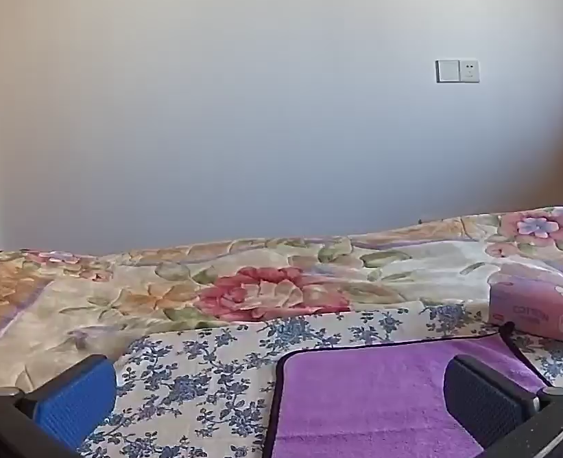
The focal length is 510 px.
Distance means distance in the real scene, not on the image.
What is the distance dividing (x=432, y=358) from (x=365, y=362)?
76 mm

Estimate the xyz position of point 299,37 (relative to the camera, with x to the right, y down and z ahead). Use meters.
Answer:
(0.061, -0.663, 1.686)

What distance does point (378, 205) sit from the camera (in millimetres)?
1815

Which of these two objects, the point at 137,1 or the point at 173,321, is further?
the point at 137,1

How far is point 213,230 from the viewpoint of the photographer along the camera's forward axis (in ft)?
6.033

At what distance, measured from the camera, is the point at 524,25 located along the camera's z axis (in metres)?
1.657

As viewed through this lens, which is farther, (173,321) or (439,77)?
(439,77)

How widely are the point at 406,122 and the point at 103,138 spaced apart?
3.566 ft

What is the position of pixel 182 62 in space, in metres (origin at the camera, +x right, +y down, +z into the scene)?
(-0.348, -0.582, 1.703)

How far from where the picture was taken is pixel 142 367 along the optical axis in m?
0.586

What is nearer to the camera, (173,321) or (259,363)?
(259,363)

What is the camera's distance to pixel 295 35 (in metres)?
1.683

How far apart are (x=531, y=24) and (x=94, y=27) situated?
1616 mm

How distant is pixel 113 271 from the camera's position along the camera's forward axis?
996 millimetres

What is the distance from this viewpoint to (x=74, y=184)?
1800 millimetres

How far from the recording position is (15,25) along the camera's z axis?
65.10 inches

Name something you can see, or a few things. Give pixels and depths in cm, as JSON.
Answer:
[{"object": "pink-and-white tissue pack", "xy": [549, 307], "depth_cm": 54.9}, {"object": "bed", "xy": [210, 273], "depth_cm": 96.4}]

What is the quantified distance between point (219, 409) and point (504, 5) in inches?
70.02
